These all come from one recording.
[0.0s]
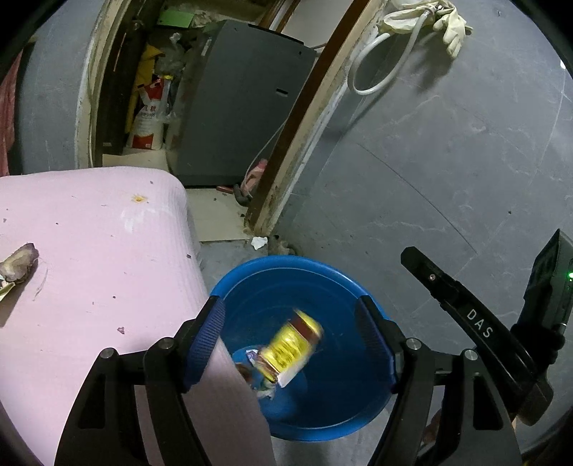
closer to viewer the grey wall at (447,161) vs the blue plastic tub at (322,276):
The blue plastic tub
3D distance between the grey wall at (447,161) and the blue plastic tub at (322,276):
46.9 cm
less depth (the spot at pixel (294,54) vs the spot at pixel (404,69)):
The spot at pixel (404,69)
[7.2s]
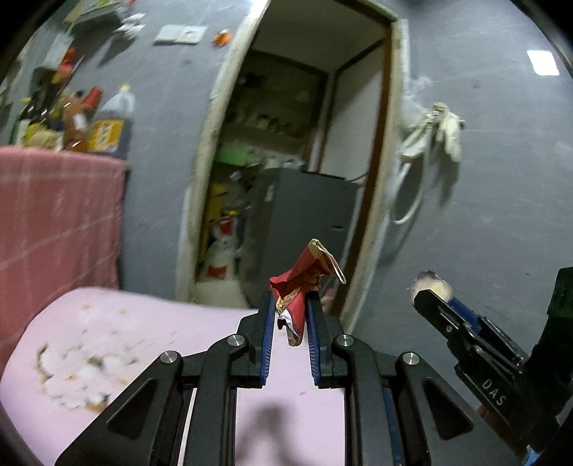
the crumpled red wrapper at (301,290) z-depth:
11.4 cm
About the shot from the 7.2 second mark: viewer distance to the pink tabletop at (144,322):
27.2 cm
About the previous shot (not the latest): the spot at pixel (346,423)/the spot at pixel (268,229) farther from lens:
The spot at pixel (268,229)
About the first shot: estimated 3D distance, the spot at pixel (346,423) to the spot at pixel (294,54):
120.1 cm
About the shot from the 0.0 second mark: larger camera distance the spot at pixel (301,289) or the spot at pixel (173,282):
The spot at pixel (301,289)
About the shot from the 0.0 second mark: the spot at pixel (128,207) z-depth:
15.8 cm
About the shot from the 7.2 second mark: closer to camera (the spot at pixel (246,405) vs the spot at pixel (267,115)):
The spot at pixel (246,405)
